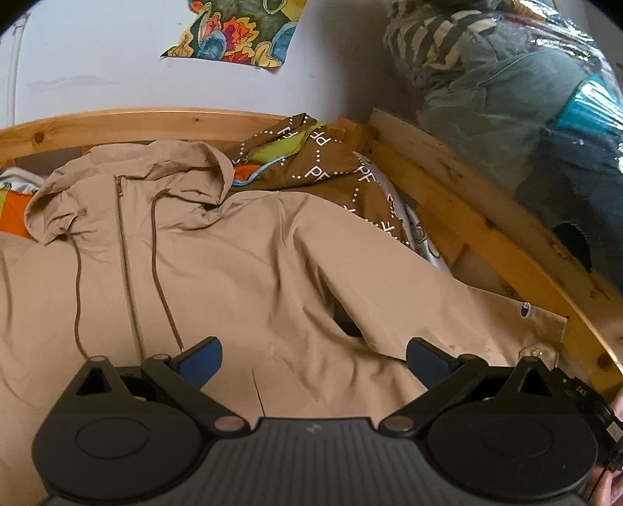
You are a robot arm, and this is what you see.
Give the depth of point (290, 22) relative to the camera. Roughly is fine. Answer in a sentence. The distance between the lens and point (290, 22) is 0.40 m.
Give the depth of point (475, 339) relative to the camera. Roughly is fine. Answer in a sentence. The distance between the lens and point (475, 339) is 0.36 m.
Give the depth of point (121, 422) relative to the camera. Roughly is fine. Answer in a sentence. The distance between the lens and point (121, 422) is 0.05 m.
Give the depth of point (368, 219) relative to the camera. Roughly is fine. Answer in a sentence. The distance between the lens and point (368, 219) is 0.43 m.
